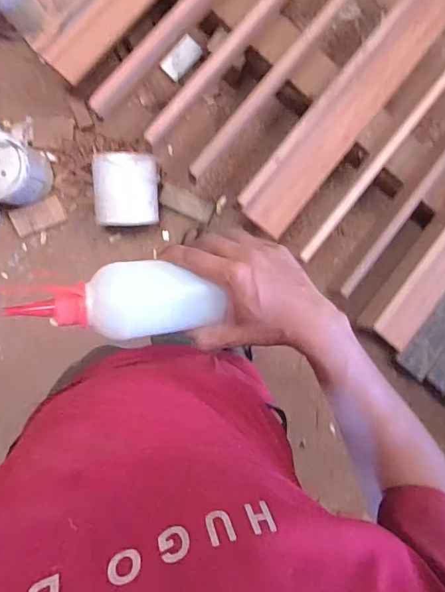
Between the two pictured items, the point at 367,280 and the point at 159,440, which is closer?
the point at 159,440

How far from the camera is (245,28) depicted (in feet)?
3.870

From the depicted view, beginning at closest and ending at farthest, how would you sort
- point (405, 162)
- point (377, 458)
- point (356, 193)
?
point (377, 458) < point (356, 193) < point (405, 162)

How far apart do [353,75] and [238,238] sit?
98.4cm

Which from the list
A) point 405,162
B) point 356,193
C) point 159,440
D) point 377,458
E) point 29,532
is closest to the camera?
point 29,532

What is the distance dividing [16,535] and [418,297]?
4.190ft

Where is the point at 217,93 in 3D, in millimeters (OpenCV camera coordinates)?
(-10, -683, 1472)

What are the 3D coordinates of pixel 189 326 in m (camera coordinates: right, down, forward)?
(-0.027, 0.025, 0.420)

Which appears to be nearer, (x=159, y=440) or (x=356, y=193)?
(x=159, y=440)

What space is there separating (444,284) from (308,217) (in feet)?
1.632

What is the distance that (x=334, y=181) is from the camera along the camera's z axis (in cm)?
154.4

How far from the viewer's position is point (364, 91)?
1285mm

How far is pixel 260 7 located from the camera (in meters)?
1.184

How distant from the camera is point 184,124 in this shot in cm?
148.1

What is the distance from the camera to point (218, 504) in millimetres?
242

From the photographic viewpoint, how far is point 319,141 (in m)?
1.239

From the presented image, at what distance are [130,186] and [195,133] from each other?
351 mm

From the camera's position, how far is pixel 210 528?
8.92 inches

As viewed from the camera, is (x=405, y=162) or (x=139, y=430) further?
(x=405, y=162)

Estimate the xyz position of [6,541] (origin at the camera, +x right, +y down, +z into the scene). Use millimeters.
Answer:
(-102, 117, 237)

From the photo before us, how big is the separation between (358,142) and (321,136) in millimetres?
167

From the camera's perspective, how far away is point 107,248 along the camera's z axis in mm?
1504

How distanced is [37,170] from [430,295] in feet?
3.984
